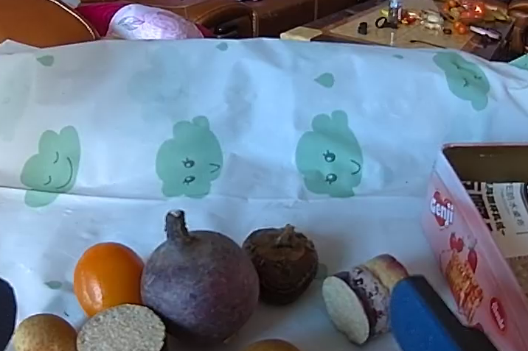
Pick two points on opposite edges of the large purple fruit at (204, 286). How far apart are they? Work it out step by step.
Real size: about 4.9 cm
Opposite edges: (148, 256), (252, 313)
Size in pixels = sqrt((252 - 148)^2 + (313 - 256)^2) = 119 px
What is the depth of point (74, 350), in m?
0.174
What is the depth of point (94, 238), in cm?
25.4
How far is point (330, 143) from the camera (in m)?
0.292
